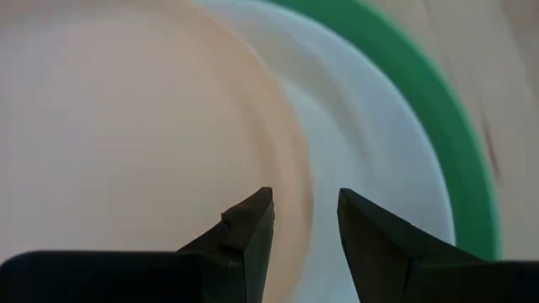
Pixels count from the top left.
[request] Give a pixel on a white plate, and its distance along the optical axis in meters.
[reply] (x=362, y=168), 0.14m
